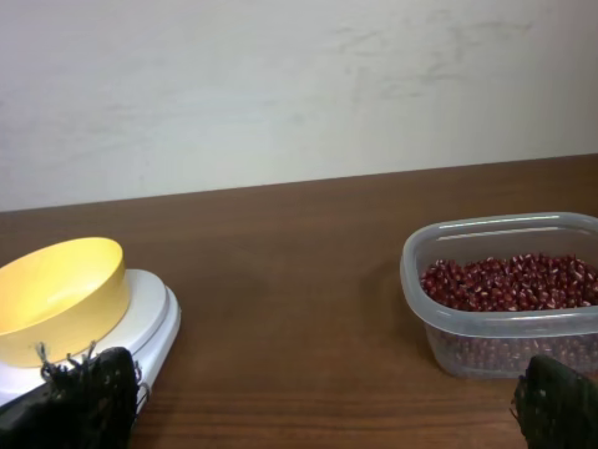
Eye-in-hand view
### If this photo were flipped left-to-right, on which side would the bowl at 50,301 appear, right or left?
right

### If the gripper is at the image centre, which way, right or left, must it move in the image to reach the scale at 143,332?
left

